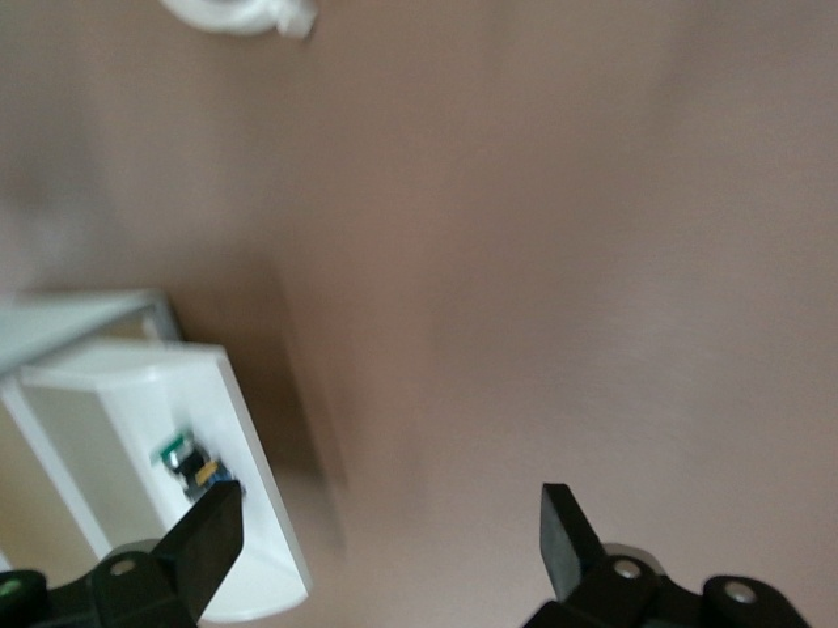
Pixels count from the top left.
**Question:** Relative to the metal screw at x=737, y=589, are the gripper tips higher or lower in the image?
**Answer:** higher

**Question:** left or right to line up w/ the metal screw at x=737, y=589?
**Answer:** right

